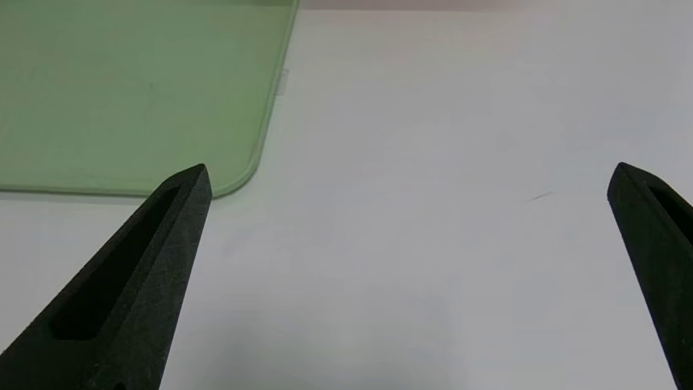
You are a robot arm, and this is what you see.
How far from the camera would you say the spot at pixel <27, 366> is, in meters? Approx. 0.069 m
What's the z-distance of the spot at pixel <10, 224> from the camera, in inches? Approx. 14.3 in
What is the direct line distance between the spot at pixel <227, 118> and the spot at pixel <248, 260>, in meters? Approx. 0.128 m
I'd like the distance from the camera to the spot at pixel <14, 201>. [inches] Approx. 14.8 in
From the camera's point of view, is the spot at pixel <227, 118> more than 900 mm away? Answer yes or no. No
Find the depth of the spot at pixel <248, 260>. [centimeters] Approx. 33.5 cm
